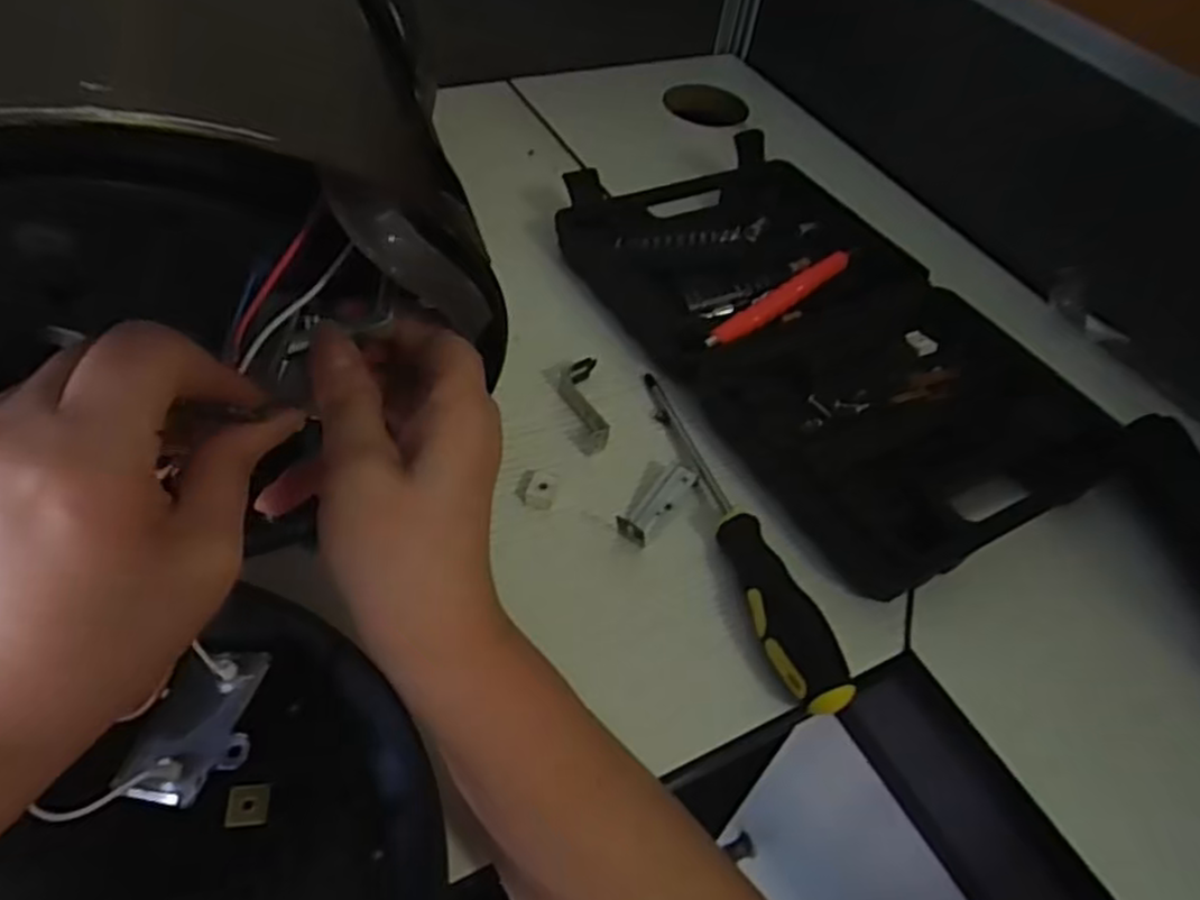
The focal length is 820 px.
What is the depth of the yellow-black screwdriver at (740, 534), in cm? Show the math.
Edges: (652, 374), (823, 714)
True size parallel to the image plane ≈ 19.7 cm
Size in the image = √((823 − 652)² + (714 − 374)²) = 381 px
Depth = focal length × true size ÷ size in the image = 820 × 19.7 ÷ 381 = 42.4 cm
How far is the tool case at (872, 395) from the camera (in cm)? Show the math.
Edges: (591, 169), (947, 572)
True size parallel to the image plane ≈ 34.7 cm
Size in the image = √((947 − 591)² + (572 − 169)²) = 538 px
Depth = focal length × true size ÷ size in the image = 820 × 34.7 ÷ 538 = 52.9 cm
